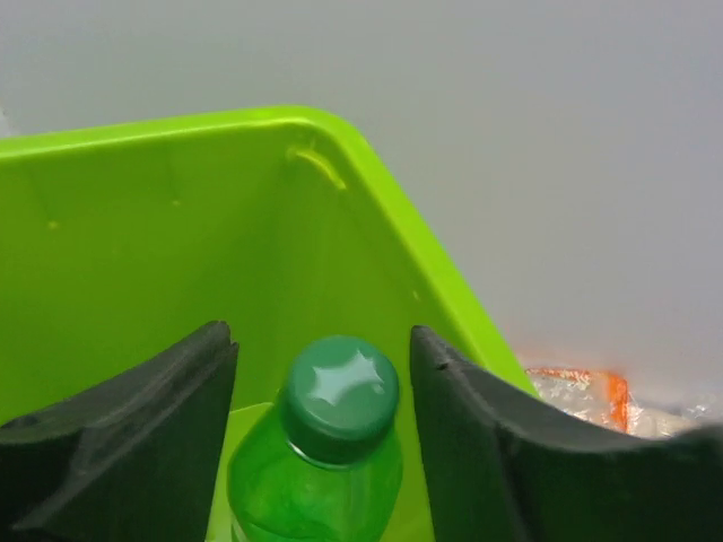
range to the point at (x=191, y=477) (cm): 9.6
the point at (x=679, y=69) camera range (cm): 33.6
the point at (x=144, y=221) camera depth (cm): 30.1
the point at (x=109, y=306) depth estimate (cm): 33.5
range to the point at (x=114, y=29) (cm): 36.1
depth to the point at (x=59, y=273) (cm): 30.0
